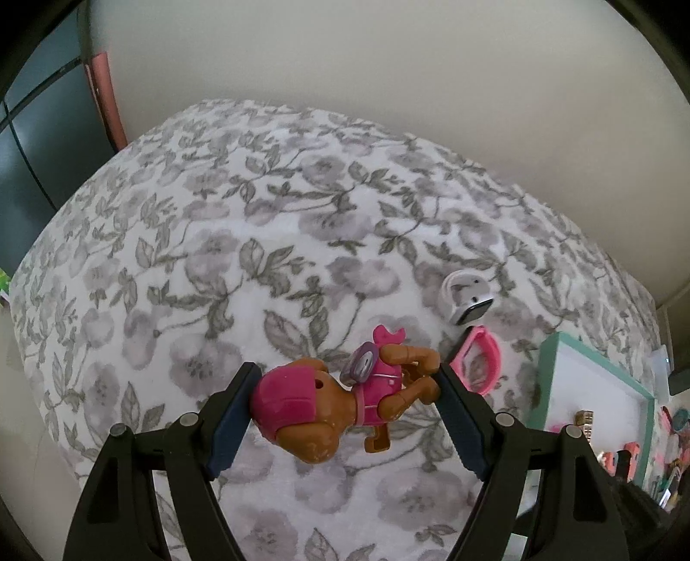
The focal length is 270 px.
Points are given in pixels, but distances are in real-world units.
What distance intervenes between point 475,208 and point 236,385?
34.1 cm

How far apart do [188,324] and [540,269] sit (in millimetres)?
392

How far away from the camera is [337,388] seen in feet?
0.309

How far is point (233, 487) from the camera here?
13.9 centimetres

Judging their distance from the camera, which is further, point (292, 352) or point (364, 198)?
point (364, 198)

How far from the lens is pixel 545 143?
0.317m

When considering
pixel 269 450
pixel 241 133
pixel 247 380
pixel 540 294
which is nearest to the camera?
pixel 247 380

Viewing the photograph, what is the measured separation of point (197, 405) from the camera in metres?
0.169

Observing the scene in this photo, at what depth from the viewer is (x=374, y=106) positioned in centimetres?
42.7

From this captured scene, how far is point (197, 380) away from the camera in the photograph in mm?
180

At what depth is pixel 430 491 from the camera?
0.484 ft

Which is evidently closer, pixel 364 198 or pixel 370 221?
pixel 370 221

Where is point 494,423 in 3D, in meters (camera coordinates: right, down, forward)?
(0.048, 0.045, 0.066)

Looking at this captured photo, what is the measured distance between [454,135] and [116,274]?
557mm

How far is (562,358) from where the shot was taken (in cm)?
20.8

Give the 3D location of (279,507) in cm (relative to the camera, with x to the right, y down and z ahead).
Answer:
(-4.8, 16.2, 13.5)

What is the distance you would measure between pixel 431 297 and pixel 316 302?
0.106 meters

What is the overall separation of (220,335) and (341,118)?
0.432 m

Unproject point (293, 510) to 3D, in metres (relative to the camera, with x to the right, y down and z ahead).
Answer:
(-0.038, 0.164, 0.135)

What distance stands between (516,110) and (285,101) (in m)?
0.467

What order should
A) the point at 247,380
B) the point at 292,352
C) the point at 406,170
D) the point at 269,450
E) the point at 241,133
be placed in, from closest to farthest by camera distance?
1. the point at 247,380
2. the point at 269,450
3. the point at 292,352
4. the point at 406,170
5. the point at 241,133

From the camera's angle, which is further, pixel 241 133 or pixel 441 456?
pixel 241 133

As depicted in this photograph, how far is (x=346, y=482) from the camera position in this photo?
151 millimetres
